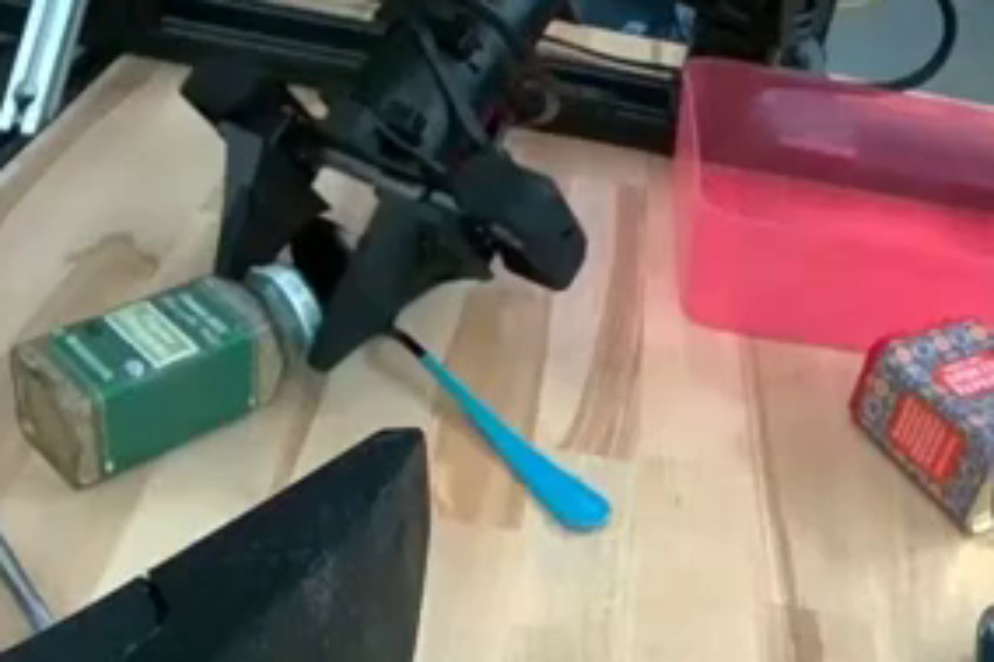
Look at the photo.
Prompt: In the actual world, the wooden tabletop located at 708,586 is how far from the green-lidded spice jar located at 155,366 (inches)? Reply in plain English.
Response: roughly 8.3 inches

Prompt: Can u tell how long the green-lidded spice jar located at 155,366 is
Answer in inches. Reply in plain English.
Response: 4.2 inches.

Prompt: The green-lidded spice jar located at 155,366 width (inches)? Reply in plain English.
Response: roughly 2.2 inches

